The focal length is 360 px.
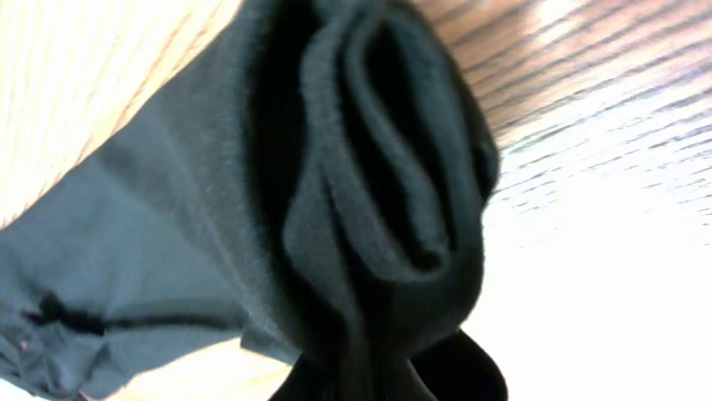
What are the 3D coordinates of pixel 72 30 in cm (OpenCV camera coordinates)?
(-14.2, -8.5, 18.1)

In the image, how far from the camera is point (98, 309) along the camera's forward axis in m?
0.338

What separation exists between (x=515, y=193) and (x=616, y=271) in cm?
5.2

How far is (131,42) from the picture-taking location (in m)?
0.171

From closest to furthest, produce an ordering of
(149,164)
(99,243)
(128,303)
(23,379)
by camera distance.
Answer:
(149,164), (99,243), (128,303), (23,379)

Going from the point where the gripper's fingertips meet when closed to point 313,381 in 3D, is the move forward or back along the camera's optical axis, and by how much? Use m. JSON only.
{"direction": "back", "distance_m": 0.036}

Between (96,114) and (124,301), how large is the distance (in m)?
0.183

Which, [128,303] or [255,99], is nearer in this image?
[255,99]

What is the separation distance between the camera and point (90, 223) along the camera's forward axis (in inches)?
11.04

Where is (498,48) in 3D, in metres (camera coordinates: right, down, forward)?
(0.048, -0.049, 0.117)

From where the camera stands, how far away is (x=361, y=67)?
13.0 cm

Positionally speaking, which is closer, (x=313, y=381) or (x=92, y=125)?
(x=313, y=381)

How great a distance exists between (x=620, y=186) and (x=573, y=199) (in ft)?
0.049

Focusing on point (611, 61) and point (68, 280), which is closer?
point (611, 61)

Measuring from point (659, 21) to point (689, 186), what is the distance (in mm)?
55

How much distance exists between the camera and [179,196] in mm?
218

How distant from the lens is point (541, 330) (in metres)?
0.175

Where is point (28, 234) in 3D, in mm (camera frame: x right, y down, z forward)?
(-291, 32, 320)

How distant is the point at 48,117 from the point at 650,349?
1.166ft

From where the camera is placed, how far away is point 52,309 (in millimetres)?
365

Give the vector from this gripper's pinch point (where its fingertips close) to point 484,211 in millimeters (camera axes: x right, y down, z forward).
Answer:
(55, -30, 56)

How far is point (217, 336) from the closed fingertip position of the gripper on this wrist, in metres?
0.233

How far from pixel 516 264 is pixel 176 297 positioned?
0.251m

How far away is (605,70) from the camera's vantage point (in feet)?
0.359

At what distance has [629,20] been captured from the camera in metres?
0.101

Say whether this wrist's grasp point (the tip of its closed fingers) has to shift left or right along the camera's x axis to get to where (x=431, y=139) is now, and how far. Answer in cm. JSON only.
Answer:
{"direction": "right", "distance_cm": 2.9}

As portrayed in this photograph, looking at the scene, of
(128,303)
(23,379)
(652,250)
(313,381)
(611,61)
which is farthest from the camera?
(23,379)
